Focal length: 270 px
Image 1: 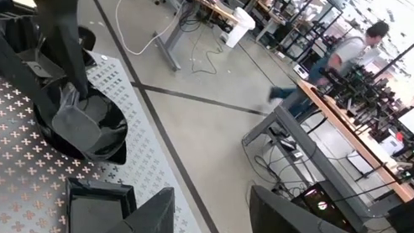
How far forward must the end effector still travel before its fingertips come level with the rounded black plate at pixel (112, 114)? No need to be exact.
18 cm.

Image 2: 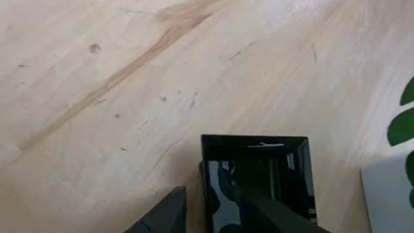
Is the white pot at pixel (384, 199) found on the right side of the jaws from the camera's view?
yep

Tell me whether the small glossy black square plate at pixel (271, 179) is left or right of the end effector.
Hmm, right.

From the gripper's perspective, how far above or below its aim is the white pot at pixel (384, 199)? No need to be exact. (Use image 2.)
Around 3 cm down, I think.

